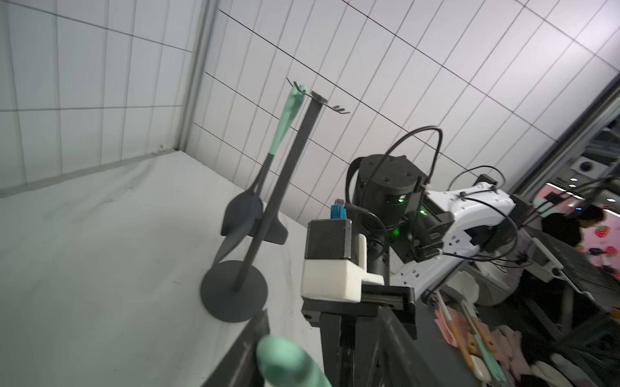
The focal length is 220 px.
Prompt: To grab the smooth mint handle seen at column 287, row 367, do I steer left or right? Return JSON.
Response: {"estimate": "left"}

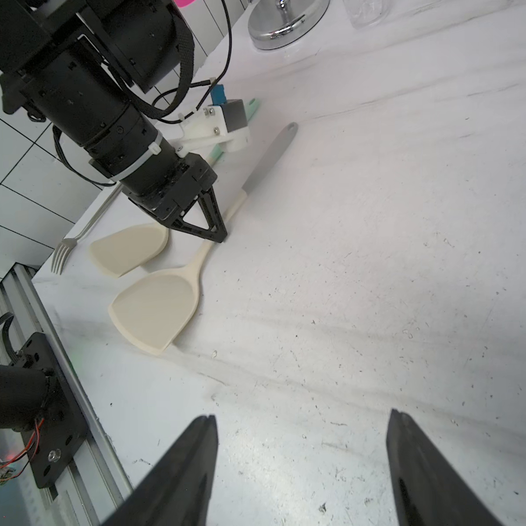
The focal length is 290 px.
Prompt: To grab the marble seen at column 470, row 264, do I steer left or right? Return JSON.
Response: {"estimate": "right"}

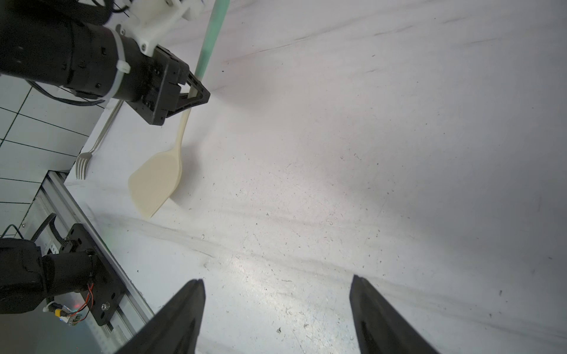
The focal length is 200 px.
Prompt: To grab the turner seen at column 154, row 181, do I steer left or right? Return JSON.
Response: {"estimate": "left"}

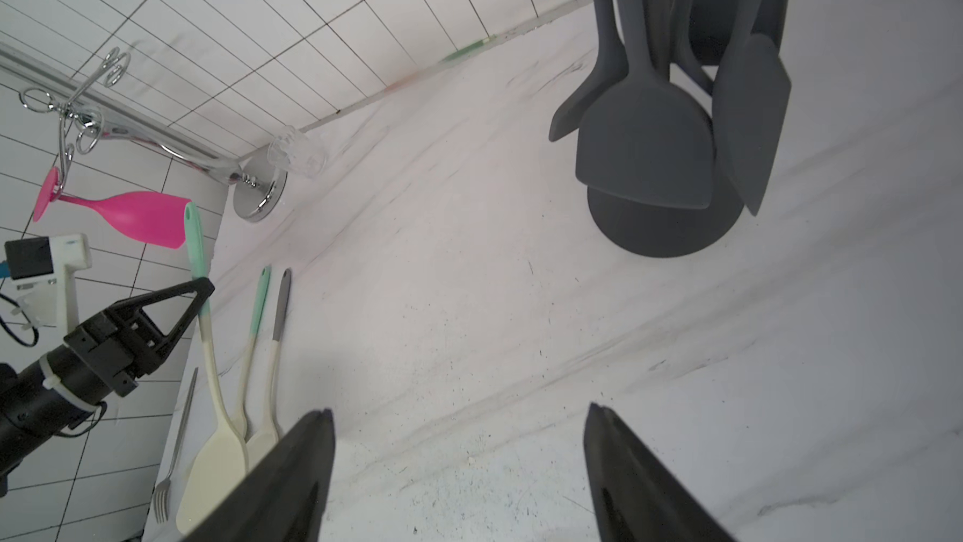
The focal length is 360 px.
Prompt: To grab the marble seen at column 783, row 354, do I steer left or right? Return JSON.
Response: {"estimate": "right"}

